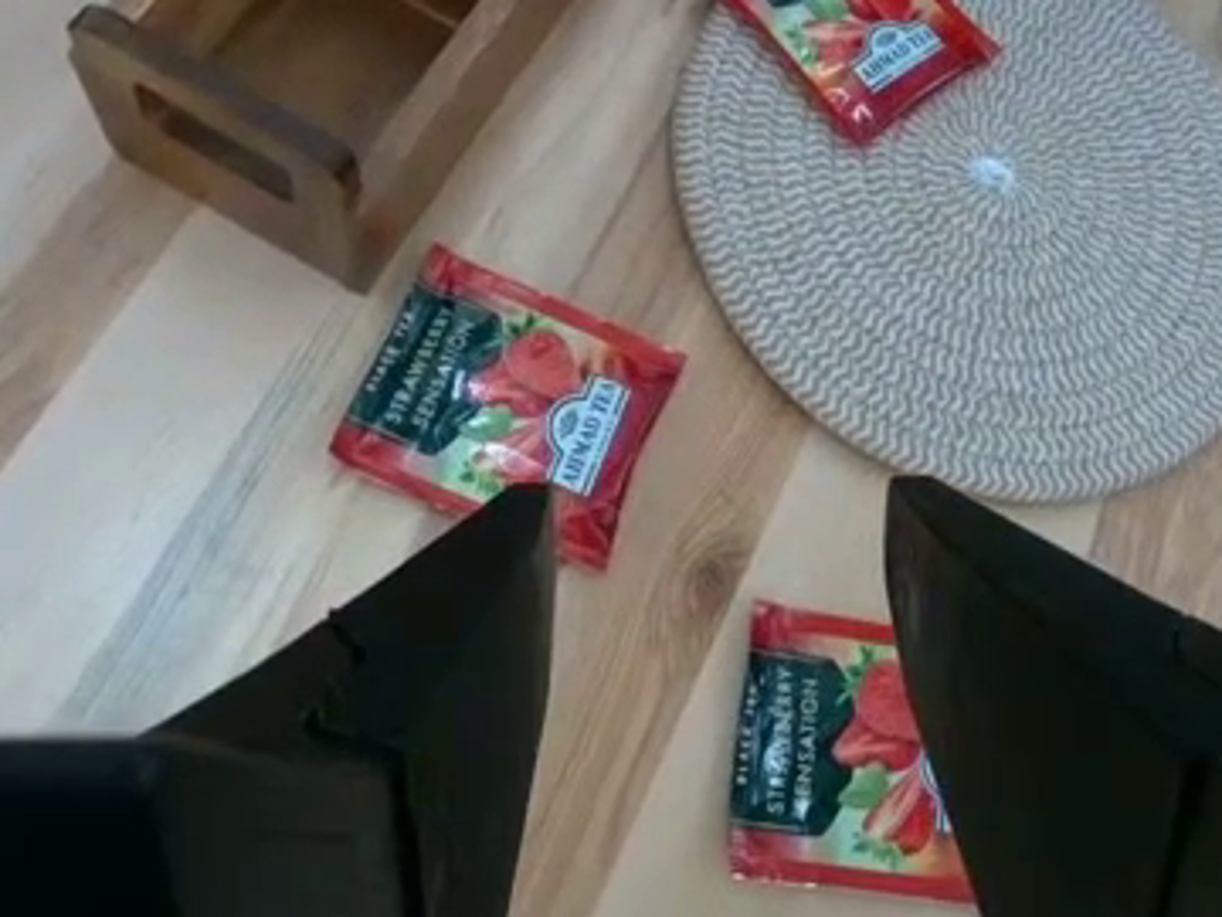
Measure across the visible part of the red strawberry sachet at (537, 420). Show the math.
Actual span ≈ 7.2 cm
Edges: (382, 351), (633, 463)
Span in pixels = √((633 - 382)² + (463 - 351)²) = 275 px
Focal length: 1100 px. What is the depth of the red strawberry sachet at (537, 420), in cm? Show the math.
Depth = focal length · actual span / span in pixels = 1100 · 7.2 / 275 = 28.8 cm
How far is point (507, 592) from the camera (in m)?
0.081
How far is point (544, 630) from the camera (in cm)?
9.7
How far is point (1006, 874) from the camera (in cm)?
8.1
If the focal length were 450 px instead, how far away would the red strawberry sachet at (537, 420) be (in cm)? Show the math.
Depth = focal length · actual span / span in pixels = 450 · 7.2 / 275 = 11.8 cm
